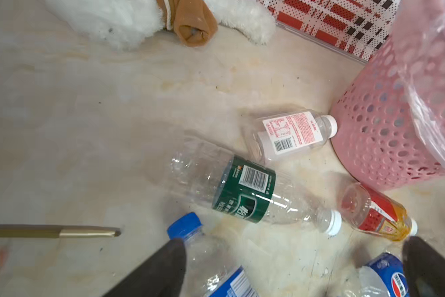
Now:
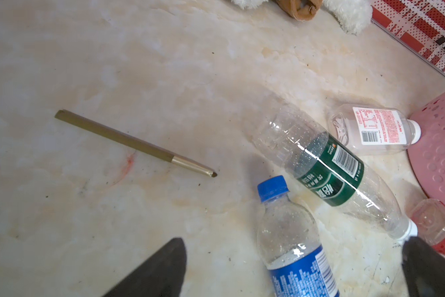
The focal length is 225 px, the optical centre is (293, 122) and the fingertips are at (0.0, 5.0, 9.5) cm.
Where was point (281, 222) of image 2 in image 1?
[194, 261]
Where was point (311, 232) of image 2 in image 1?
[224, 261]
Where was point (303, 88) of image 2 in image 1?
[214, 112]
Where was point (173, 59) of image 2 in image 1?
[47, 122]
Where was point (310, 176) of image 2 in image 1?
[221, 204]
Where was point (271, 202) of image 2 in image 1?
[185, 242]
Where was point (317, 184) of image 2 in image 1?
[231, 209]
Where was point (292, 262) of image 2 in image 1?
out of view
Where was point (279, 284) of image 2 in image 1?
out of view
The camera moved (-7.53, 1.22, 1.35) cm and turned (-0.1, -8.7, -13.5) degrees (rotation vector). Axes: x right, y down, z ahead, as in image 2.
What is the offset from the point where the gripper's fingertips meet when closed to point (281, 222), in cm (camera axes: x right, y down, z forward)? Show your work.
In image 1: (194, 261)
Lens distortion: small
Without the rotation = (194, 261) rotated by (0.1, 8.7, 13.5) degrees = (205, 231)
Disparity in x = 205 - 281 = -76 px
Pixels from centre = 205 - 293 = -88 px
Depth = (focal length × move right - pixels from centre × move ahead) / disparity = (225 × (-7.53) - (-88) × 1.35) / (-76) = (-1694.25 - (-118.8)) / (-76) = -1575.45 / (-76) = 20.7 cm
Right of the camera ≈ -1.1 cm
Down from the camera ≈ 8.6 cm
Offset = (right, down, depth) - fingertips = (-1.1, 8.6, 20.7) - (0.0, 5.0, 9.5) = (-1.1, 3.6, 11.2) cm
If I closed now, would that point be between the fingertips? no
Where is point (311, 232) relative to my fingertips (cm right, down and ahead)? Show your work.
In image 1: (224, 261)
Lens distortion: small
Without the rotation = (224, 261) rotated by (0.1, 8.7, 13.5) degrees = (231, 239)
Disparity in x = 231 - 311 = -80 px
Pixels from centre = 231 - 293 = -62 px
Depth = (focal length × move right - pixels from centre × move ahead) / disparity = (225 × (-7.53) - (-62) × 1.35) / (-80) = (-1694.25 - (-83.7)) / (-80) = -1610.55 / (-80) = 20.1 cm
Right of the camera ≈ 1.6 cm
Down from the camera ≈ 9.2 cm
Offset = (right, down, depth) - fingertips = (1.6, 9.2, 20.1) - (0.0, 5.0, 9.5) = (1.6, 4.2, 10.6) cm
If I closed now, would that point be between the fingertips? no
